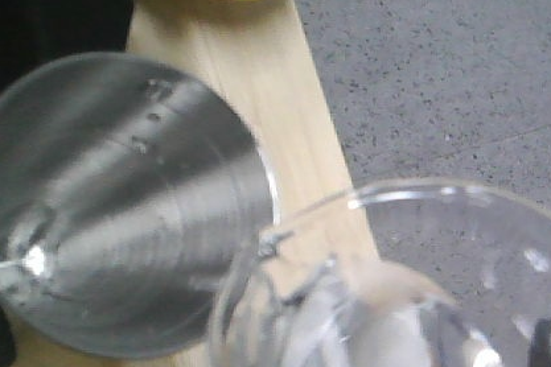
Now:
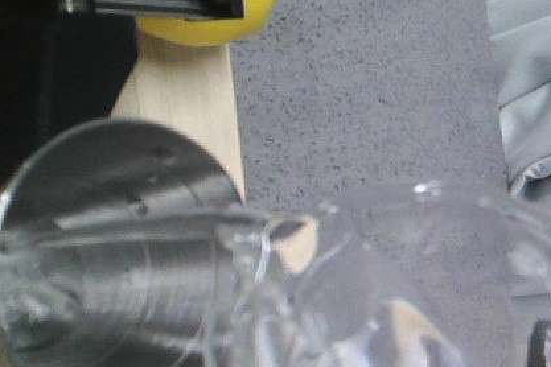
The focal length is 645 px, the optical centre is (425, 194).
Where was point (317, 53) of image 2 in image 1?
out of view
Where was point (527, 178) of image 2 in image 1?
out of view
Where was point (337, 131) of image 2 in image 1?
[421, 64]
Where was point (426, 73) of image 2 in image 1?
out of view
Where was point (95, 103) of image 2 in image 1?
moved
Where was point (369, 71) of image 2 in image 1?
out of view
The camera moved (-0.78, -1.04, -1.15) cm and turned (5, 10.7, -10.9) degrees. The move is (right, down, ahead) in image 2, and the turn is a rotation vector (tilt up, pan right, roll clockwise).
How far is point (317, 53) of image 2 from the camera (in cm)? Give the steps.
In image 1: out of view, so can't triangulate
Depth ≈ 36.7 cm
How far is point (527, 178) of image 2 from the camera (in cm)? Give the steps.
In image 1: out of view, so can't triangulate
Depth ≈ 55.8 cm
